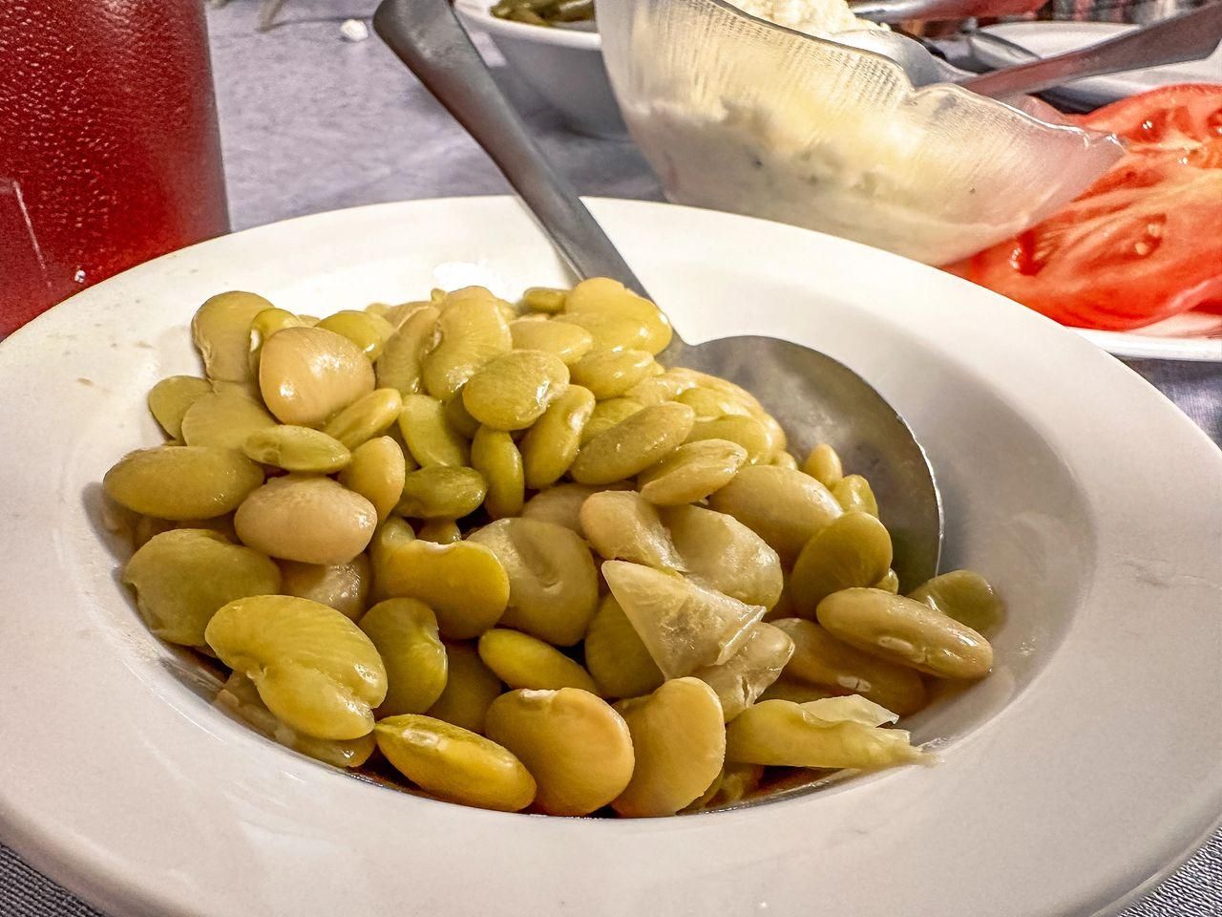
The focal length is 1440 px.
Between the pale yellow bean at (302, 663) and pixel (173, 782), the distance is 0.9 inches.
In camera coordinates, the pale yellow bean at (302, 663) has a depth of 6.8 inches.
The camera is separated from pixel (313, 695) by 6.7 inches.
From the lens, pixel (173, 782) is about 6.0 inches away.
